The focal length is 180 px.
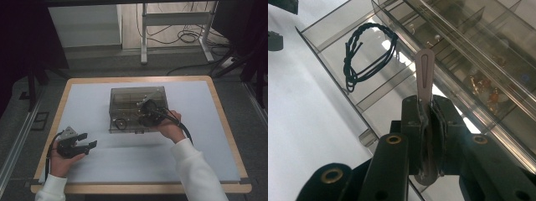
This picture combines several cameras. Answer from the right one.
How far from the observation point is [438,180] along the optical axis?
0.620 ft

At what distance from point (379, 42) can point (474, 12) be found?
14.2 cm

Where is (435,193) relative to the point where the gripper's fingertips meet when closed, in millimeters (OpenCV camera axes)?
(21, 89, 74)

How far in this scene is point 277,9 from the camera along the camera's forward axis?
28.1cm

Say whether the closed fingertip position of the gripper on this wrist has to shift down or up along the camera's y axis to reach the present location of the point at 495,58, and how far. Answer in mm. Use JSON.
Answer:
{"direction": "up", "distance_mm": 60}

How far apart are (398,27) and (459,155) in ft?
0.47

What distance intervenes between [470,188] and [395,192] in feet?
0.10

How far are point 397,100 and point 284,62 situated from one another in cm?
16.4

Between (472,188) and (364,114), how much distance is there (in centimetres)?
17.2

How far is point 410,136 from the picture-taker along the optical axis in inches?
3.00

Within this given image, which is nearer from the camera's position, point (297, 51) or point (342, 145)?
point (342, 145)

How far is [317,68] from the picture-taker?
24.5cm

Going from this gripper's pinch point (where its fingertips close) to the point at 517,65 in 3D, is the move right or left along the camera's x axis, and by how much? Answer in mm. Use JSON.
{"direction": "right", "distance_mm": 133}

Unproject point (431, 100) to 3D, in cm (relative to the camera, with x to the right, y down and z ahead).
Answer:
(1.7, 0.0, 10.0)

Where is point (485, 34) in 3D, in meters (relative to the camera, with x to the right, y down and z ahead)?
(0.114, -0.090, 0.242)

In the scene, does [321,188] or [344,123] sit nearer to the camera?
[321,188]

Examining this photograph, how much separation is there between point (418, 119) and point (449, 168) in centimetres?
2.5

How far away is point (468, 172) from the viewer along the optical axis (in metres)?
0.07

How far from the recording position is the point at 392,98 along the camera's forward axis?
223 millimetres

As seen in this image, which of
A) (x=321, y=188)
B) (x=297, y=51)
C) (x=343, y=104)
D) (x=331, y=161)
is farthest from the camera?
(x=297, y=51)

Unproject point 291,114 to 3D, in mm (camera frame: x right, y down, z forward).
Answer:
(-134, 18, 226)

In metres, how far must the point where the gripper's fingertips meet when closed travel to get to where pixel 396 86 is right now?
0.12

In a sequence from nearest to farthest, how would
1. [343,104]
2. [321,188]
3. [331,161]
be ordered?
[321,188] < [331,161] < [343,104]

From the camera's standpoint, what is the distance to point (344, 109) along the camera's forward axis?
224mm

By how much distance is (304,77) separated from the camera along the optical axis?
242 mm

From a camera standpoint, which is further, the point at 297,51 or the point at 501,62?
the point at 297,51

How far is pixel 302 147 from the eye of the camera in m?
0.21
